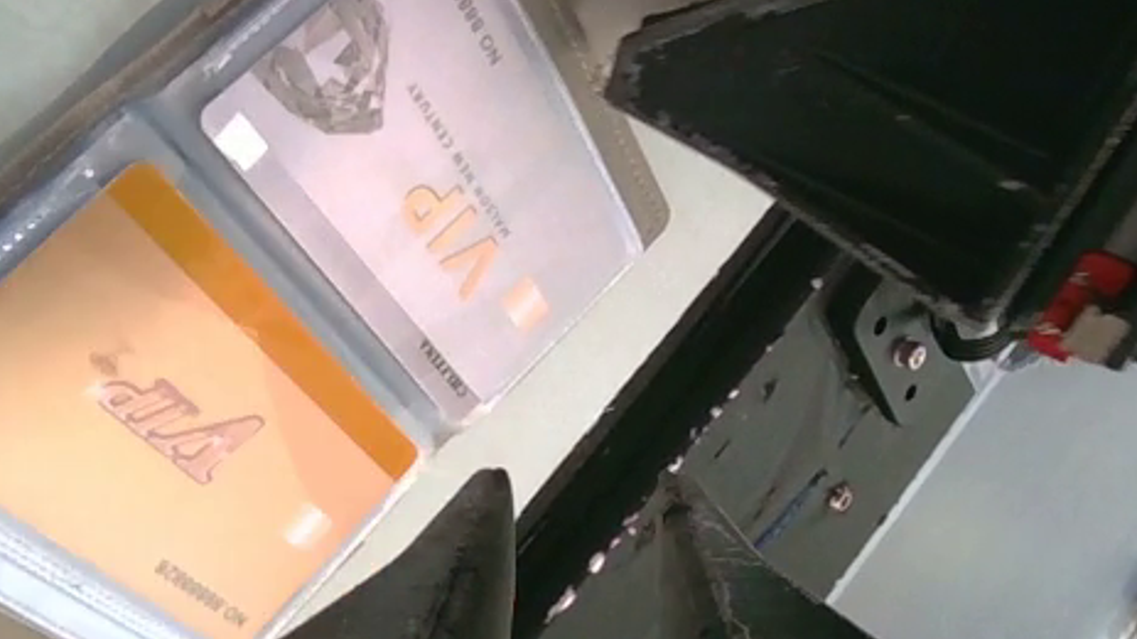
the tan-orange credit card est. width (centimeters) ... 5.4
